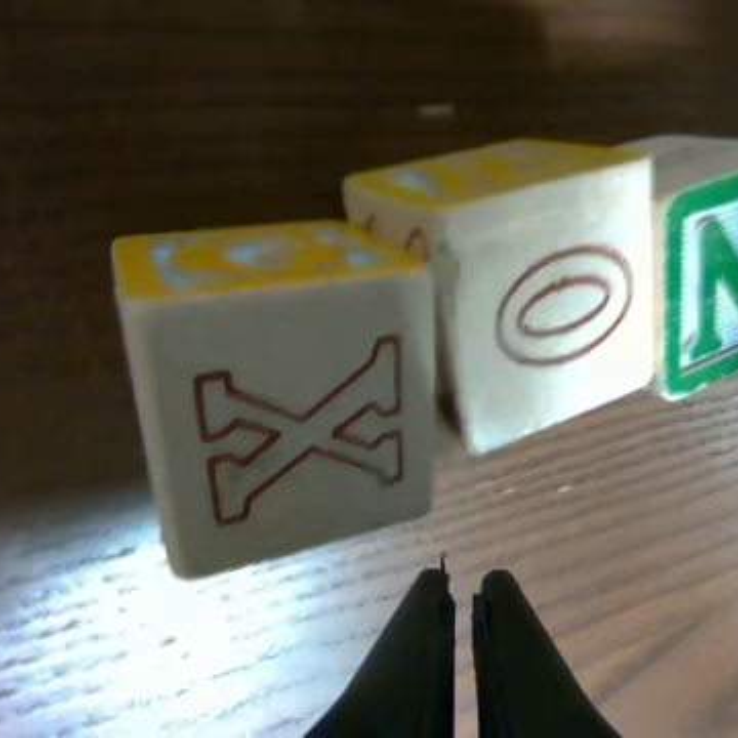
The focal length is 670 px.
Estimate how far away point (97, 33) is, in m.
0.072
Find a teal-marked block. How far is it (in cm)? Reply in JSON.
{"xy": [734, 185], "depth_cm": 8.5}
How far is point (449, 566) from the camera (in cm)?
12.5
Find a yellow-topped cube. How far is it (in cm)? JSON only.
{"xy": [220, 259], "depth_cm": 6.9}
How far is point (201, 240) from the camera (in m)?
0.077
